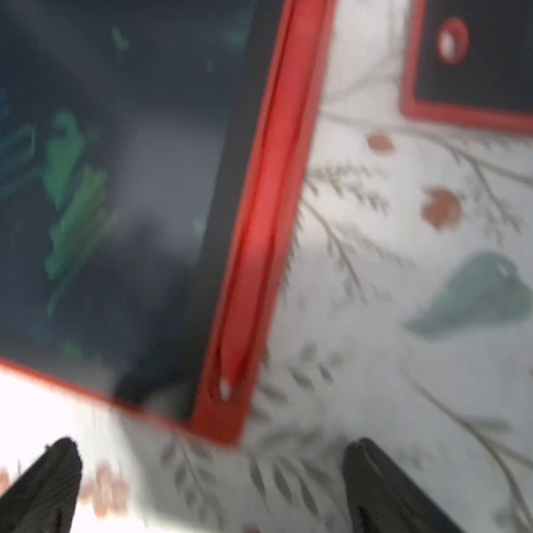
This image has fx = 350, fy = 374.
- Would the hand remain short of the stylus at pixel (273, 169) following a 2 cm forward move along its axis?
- yes
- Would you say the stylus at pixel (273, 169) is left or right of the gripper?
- Pretty sure it's right.
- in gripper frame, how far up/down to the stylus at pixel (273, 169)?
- Shift 6.4 cm up.
